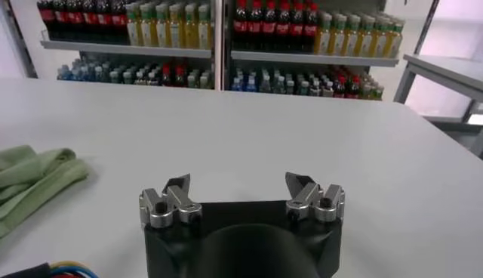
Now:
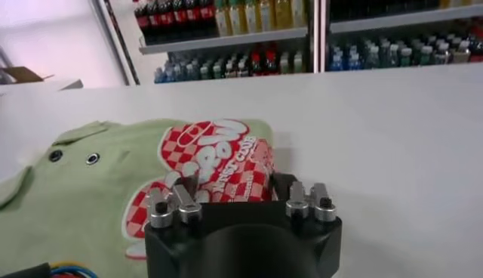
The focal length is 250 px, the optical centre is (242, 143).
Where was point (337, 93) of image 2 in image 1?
[186, 104]
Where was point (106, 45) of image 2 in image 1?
[8, 30]
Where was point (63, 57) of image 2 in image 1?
out of view
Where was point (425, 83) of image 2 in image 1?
[251, 104]
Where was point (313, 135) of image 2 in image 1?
[144, 132]
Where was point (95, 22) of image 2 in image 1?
out of view
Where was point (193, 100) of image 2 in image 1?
[64, 97]
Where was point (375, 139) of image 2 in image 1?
[186, 138]
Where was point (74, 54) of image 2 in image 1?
out of view
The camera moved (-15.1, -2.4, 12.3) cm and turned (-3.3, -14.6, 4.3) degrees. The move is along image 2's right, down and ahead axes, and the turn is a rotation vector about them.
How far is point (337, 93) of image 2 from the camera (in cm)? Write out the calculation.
In image 1: (186, 104)
Lens distortion: small
Corrected for the turn = (186, 104) rotated by (3.3, 14.6, -4.3) degrees = (247, 92)
Shift in x = 247 − 337 = -90 px
Pixels from centre = 247 − 242 = 5 px
Depth = (focal length × move right − pixels from centre × move ahead) ÷ shift = (250 × (-15.1) − 5 × 12.3) ÷ (-90) = (-3775 − 61.5) ÷ (-90) = -3836.5 ÷ (-90) = 42.6 cm
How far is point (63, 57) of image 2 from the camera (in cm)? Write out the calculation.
In image 1: out of view, so can't triangulate
Depth by eye ≈ 214.4 cm
